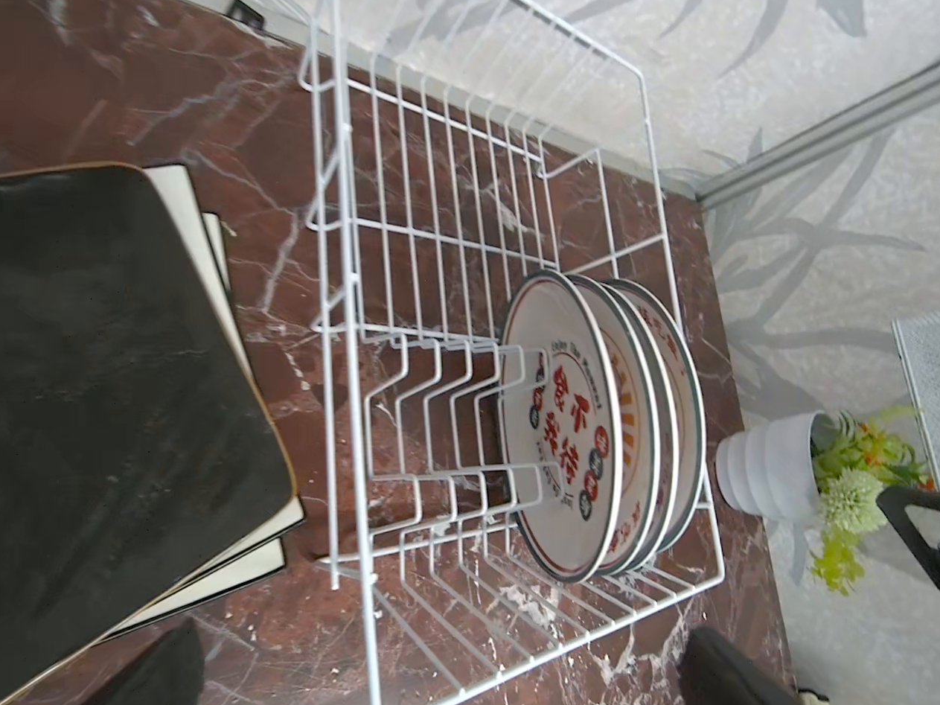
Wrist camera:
Prompt: If the hand keeps moving straight where it points, how far until the fingertips are level with the round printed plate at [559, 420]?
Options: 5.6 inches | 9.8 inches
Response: 9.8 inches

Prompt: If the gripper were to line up with the round printed plate at [559, 420], would it shift left or right?
Options: left | right
Response: right

